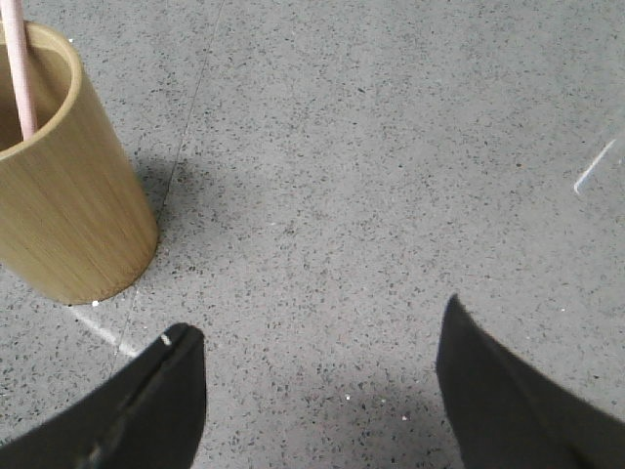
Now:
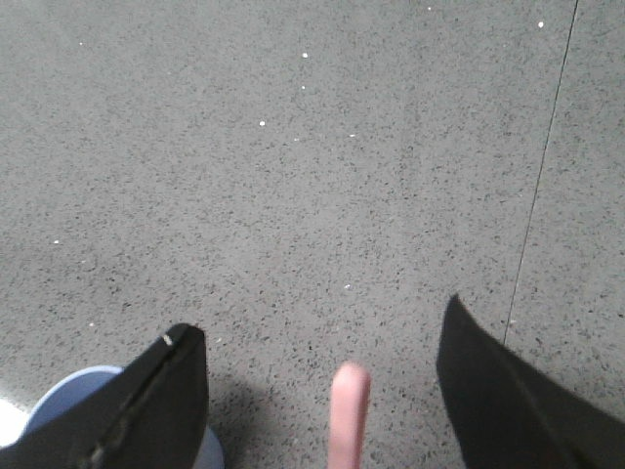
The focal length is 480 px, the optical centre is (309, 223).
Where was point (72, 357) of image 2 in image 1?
out of view
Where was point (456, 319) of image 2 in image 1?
on the gripper
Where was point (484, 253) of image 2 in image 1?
[193, 11]
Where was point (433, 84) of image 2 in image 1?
out of view
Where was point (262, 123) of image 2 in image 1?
out of view
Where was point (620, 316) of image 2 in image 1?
[287, 40]
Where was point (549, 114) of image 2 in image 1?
out of view
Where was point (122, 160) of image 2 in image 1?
out of view
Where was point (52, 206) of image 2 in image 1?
out of view
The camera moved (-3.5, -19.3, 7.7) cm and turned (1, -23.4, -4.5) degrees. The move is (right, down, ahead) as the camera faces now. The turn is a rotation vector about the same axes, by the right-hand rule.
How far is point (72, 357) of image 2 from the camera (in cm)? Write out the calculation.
In image 1: out of view, so can't triangulate
Depth by eye ≈ 38.8 cm
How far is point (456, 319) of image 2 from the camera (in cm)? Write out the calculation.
In image 1: it moves with the camera, so can't triangulate
Depth by eye ≈ 10.9 cm
